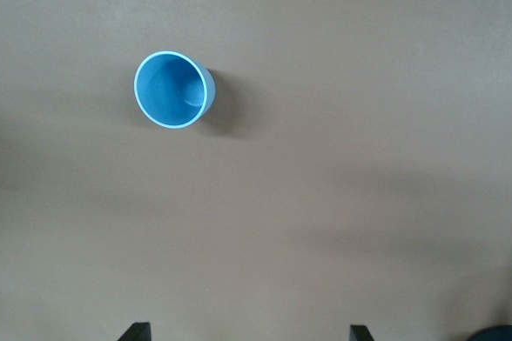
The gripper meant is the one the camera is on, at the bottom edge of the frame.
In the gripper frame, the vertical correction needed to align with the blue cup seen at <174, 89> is 186mm up.
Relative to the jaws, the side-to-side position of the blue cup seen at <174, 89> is 120mm left.
